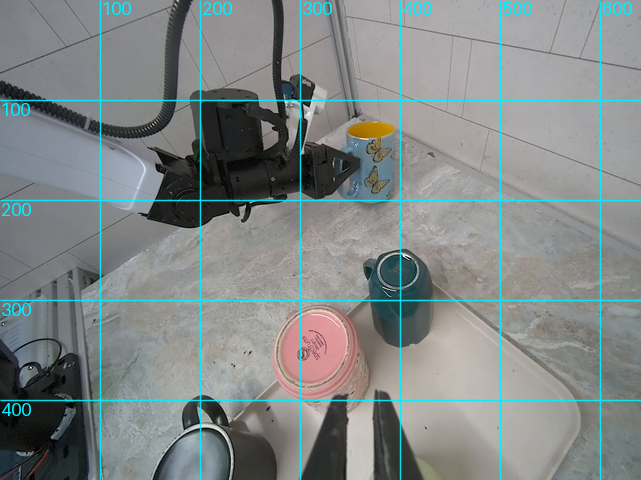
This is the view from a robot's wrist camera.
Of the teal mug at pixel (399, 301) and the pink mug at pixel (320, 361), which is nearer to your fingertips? the pink mug
